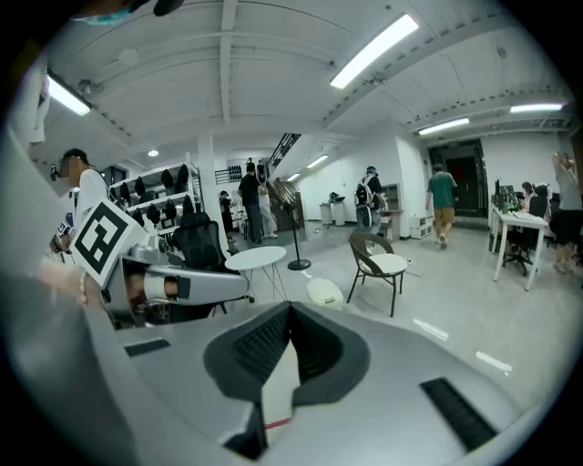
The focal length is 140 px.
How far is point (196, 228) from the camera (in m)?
1.36
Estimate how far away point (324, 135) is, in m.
2.79
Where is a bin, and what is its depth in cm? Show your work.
Position in the image: (325, 292)
Opposite edges: (306, 288), (343, 297)
Size in pixels = sqrt((343 - 306)^2 + (297 - 288)^2) = 38 px
Physical size: about 26.0 cm
Depth = focal length * physical size / size in pixels = 140 * 26.0 / 38 = 95.8 cm
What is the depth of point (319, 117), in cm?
245.0
